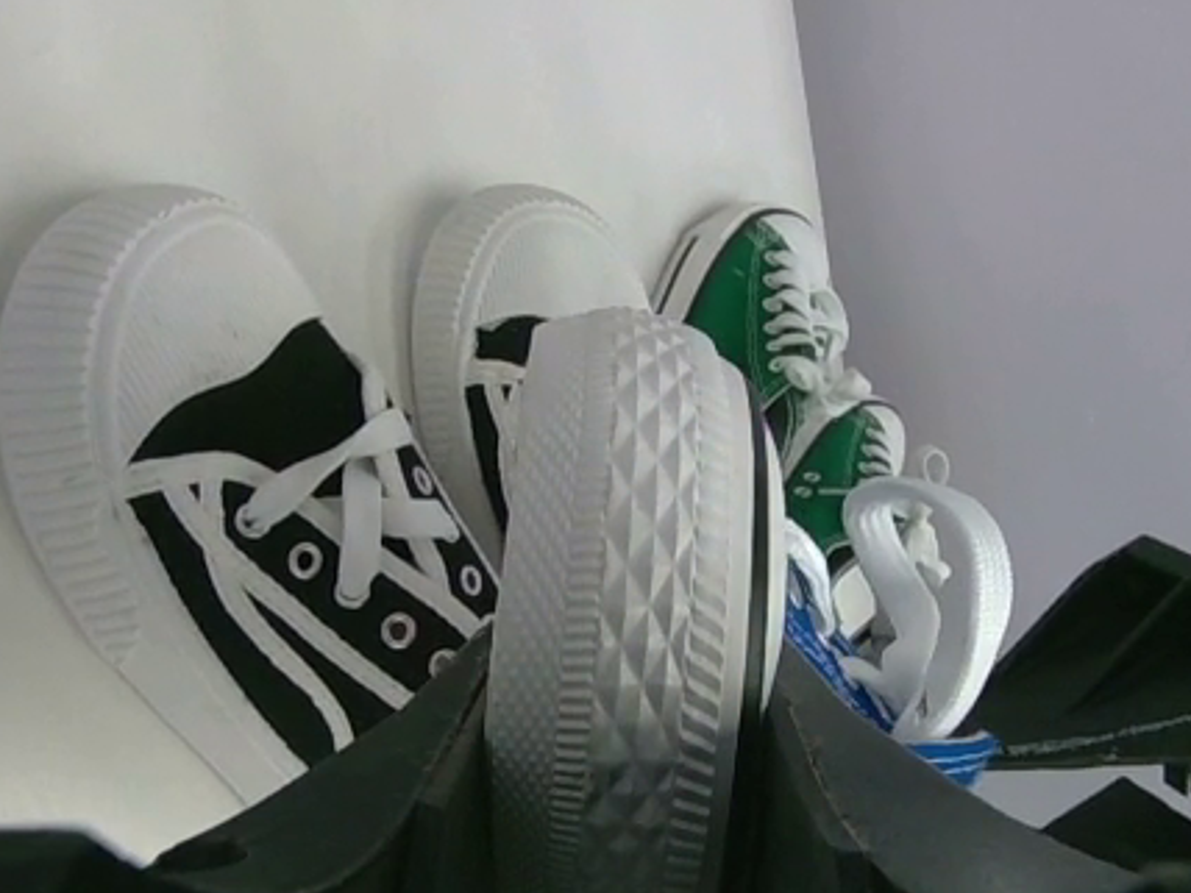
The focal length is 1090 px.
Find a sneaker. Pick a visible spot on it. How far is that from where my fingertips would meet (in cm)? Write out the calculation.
Where the fingertips would meet: at (624, 648), depth ≈ 14.9 cm
Sneaker: at (235, 518), depth ≈ 26.1 cm
Forward = object depth − fingertip depth = 26.1 − 14.9 = 11.2 cm
Right of the fingertips ≈ -9.3 cm
Down from the fingertips ≈ -1.7 cm
Total distance = √(forward² + right² + down²) = √(11.2² + (-9.3)² + (-1.7)²) = 14.7 cm
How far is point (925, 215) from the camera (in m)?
0.733
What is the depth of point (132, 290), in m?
0.249
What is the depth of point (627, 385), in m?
0.120
